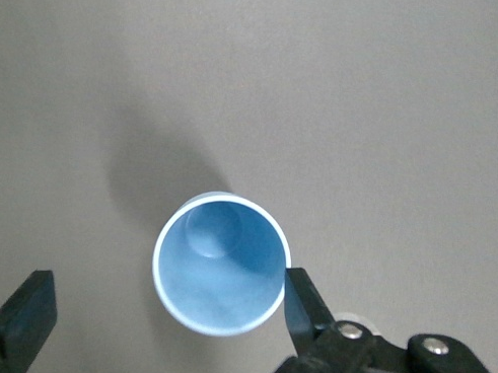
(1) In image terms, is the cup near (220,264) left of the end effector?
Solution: no
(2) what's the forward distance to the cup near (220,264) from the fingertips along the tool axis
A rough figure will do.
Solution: Approximately 13 centimetres.
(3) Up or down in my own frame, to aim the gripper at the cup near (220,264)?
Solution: Down.
